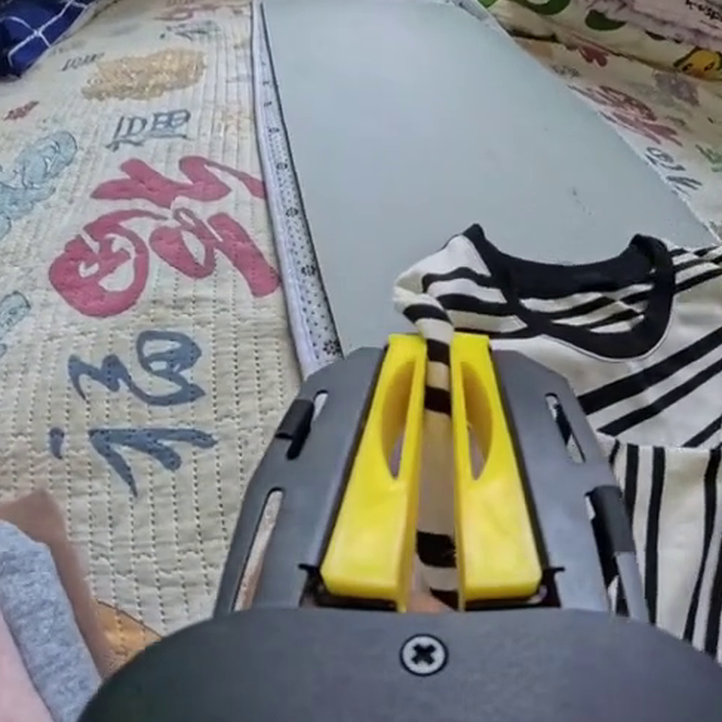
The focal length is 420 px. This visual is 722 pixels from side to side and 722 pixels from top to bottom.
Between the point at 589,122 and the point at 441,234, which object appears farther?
the point at 589,122

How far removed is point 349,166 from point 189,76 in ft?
1.154

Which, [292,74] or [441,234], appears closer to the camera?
[441,234]

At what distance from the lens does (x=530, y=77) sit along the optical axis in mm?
584

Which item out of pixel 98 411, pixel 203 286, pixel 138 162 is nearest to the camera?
pixel 98 411

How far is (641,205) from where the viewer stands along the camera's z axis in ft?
1.367

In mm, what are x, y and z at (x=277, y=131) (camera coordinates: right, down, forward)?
(-101, -254, 423)

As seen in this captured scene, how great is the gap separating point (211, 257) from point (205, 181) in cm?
10.6

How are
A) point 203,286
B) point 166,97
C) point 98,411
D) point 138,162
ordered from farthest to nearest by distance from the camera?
point 166,97
point 138,162
point 203,286
point 98,411

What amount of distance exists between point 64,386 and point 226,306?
5.47 inches

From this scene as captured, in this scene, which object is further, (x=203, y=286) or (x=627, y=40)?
(x=627, y=40)

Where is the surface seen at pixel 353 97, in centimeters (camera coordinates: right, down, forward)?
(-2.0, -33.4, 46.8)

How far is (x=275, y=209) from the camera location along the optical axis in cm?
36.2

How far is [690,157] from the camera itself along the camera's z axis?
54.4 centimetres

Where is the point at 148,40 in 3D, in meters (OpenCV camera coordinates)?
(-0.430, -0.580, 0.593)

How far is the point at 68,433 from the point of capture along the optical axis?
0.846 ft

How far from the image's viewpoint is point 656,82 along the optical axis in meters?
0.755

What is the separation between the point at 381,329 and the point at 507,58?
692 millimetres

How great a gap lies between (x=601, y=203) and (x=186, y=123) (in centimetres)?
50.6

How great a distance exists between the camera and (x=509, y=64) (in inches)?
23.91

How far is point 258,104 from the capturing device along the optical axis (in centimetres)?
45.7

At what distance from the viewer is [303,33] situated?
592mm

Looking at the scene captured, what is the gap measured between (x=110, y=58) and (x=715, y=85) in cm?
161.9
